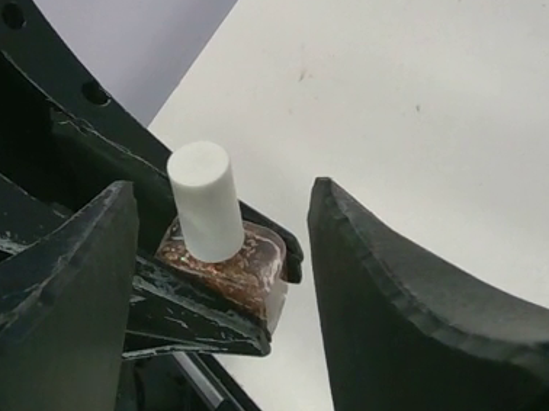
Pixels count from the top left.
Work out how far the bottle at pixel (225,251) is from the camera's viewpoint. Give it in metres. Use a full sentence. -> Looking through the camera, the bottle at pixel (225,251) is about 0.162 m away.
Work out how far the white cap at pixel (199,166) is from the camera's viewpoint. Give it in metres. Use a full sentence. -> Looking through the camera, the white cap at pixel (199,166) is about 0.148 m away.
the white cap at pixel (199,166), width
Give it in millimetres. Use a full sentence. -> The breadth of the white cap at pixel (199,166) is about 14 mm.
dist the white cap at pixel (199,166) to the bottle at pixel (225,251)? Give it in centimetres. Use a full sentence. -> Between the white cap at pixel (199,166) and the bottle at pixel (225,251), the distance is 2.8 cm.
